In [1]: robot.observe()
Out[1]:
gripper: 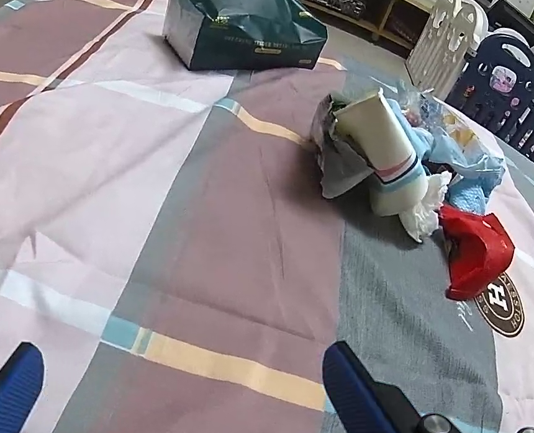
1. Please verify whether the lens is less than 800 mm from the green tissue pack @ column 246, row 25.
Yes
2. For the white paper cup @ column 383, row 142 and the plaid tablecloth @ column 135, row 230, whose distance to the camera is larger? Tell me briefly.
The white paper cup lies farther out.
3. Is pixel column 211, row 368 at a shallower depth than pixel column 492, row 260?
Yes
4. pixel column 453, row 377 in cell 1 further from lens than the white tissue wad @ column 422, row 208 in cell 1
No
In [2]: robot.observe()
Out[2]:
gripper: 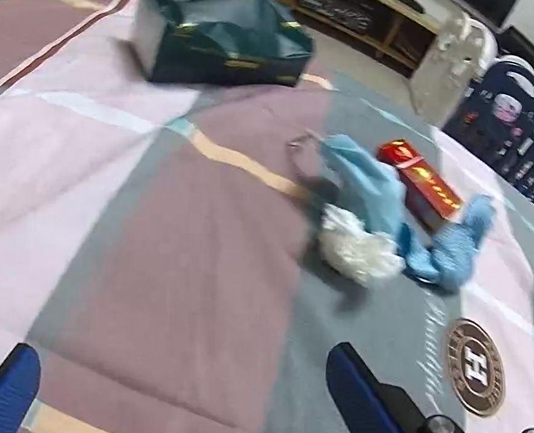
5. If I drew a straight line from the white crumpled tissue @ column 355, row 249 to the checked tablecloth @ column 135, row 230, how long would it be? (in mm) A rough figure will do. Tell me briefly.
Straight line: 132 mm.
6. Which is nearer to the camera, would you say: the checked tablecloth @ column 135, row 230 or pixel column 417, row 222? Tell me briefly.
The checked tablecloth @ column 135, row 230, by the look of it.
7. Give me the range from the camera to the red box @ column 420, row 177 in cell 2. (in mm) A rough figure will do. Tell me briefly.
Close to 342 mm.
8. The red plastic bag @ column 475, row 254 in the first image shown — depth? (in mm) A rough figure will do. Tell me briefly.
It's 272 mm away.
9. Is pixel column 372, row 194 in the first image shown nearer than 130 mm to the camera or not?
No
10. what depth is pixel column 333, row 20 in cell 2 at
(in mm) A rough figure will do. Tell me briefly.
2028 mm, roughly.
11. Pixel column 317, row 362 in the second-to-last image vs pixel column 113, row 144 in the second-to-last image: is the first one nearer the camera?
Yes
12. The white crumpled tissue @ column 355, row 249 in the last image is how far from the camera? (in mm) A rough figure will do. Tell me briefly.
Roughly 232 mm.
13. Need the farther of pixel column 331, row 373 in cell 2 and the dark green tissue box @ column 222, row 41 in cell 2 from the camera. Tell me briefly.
Looks like the dark green tissue box @ column 222, row 41 in cell 2.
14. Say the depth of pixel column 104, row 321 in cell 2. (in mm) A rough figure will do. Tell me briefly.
Looks like 168 mm.
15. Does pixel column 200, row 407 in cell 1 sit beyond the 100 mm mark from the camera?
Yes
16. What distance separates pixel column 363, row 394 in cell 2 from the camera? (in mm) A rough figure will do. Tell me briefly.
93 mm, roughly.
